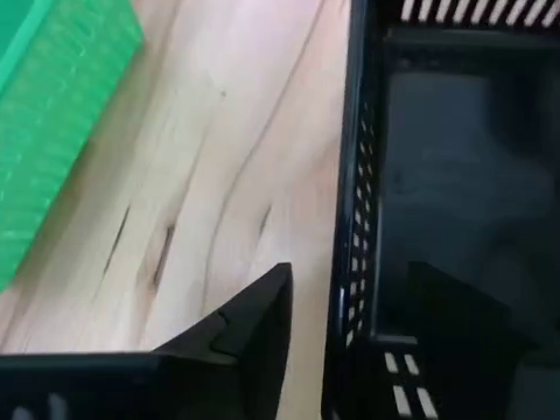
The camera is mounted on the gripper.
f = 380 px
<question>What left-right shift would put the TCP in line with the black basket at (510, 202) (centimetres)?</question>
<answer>right: 6.7</answer>
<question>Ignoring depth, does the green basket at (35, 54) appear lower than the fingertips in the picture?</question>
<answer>no</answer>
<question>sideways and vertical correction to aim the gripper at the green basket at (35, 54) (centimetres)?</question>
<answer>left: 10.1 / up: 6.3</answer>
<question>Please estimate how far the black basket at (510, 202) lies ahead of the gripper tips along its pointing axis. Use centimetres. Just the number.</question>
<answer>4.5</answer>
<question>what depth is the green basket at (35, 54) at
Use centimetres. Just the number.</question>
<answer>12.1</answer>
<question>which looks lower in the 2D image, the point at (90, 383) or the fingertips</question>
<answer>the point at (90, 383)</answer>
